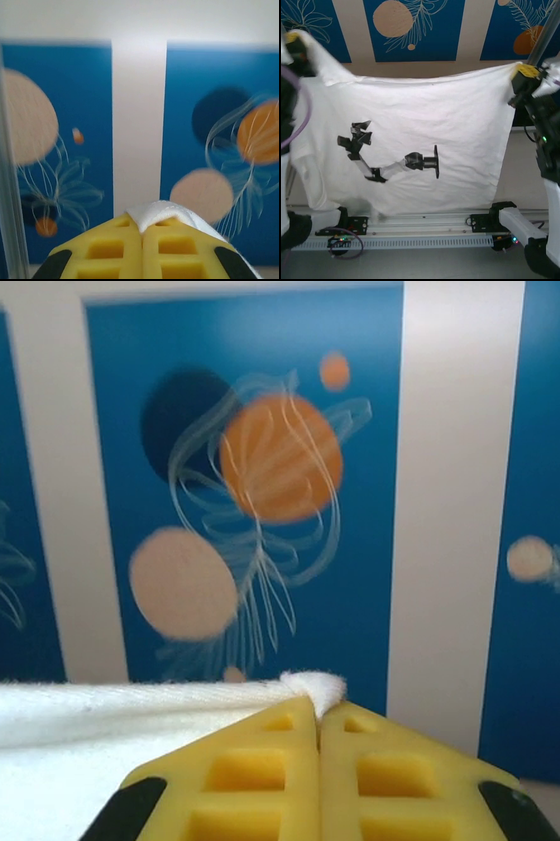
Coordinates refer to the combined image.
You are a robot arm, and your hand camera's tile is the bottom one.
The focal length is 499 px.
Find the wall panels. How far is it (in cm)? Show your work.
Position in the image: (255, 458)
Endpoints: (230, 676), (244, 291)
Size in pixels = sqrt((244 - 230)**2 + (676 - 291)**2) = 385 px
True size ~ 51.8 cm
Distance = focal length * true size / size in pixels = 499 * 51.8 / 385 = 67.1 cm
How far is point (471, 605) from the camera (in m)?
0.61
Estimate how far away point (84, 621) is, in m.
0.79
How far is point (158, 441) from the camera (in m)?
0.66
